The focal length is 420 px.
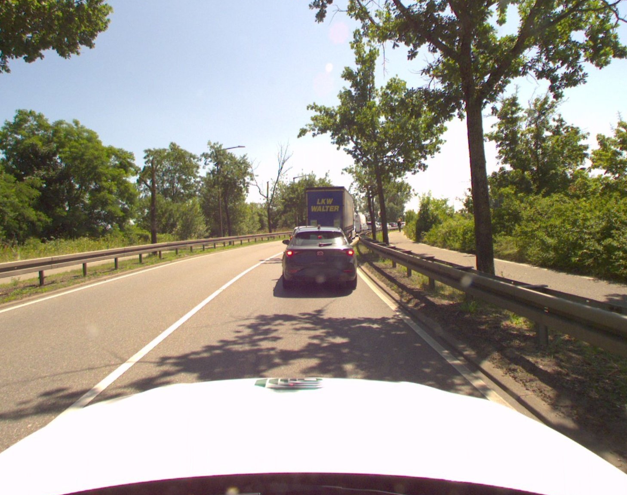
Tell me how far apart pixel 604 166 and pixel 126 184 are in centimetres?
3302

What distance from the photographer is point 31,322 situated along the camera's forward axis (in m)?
6.50

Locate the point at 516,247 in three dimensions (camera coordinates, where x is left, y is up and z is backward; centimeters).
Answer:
(-599, 3, -1302)

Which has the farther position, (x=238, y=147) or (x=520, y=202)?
(x=238, y=147)

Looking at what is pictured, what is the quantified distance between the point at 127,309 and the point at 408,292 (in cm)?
531

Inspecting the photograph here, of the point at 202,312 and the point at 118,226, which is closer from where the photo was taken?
the point at 202,312

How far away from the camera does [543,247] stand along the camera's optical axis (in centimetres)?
1200

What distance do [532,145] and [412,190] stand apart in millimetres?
11715

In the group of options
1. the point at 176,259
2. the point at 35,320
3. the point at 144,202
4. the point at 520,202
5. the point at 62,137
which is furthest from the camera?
the point at 144,202

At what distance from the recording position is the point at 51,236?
31.5 m

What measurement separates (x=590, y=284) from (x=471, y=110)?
4.04 meters

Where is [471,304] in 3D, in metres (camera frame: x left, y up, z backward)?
(-2.31, -0.83, -6.47)

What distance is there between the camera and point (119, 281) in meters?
11.2

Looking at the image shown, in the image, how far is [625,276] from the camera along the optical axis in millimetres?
8614

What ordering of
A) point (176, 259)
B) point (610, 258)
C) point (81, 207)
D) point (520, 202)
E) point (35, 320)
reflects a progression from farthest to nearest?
point (81, 207)
point (176, 259)
point (520, 202)
point (610, 258)
point (35, 320)

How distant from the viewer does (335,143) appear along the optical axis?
1981 cm

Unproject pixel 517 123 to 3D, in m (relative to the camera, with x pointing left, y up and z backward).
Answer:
(-8.73, 5.32, -18.48)

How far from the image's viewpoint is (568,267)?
10.3 metres

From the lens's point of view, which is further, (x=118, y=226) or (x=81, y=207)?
(x=118, y=226)

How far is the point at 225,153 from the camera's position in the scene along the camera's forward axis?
1224 inches

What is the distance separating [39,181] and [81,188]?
5602mm

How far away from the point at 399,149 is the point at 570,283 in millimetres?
11016

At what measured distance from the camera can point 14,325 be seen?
20.5 ft
